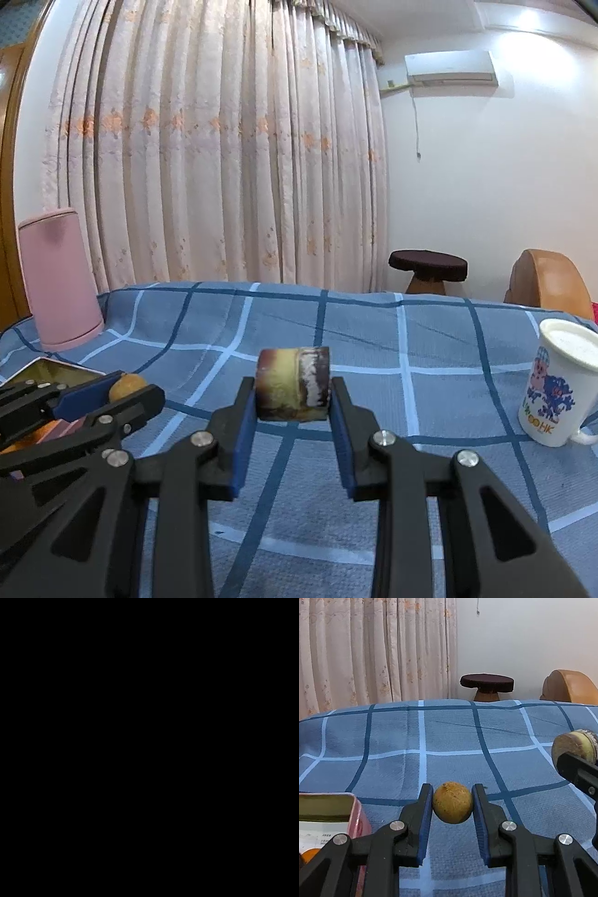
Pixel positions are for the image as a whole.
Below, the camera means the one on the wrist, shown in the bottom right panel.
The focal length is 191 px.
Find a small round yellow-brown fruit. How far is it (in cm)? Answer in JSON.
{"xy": [452, 802], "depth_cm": 10.5}
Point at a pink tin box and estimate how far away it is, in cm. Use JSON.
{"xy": [356, 806], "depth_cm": 15.2}
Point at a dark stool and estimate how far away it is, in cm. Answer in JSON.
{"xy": [487, 684], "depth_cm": 193.9}
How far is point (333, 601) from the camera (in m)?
0.753
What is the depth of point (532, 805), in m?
0.207
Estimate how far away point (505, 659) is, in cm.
226.3
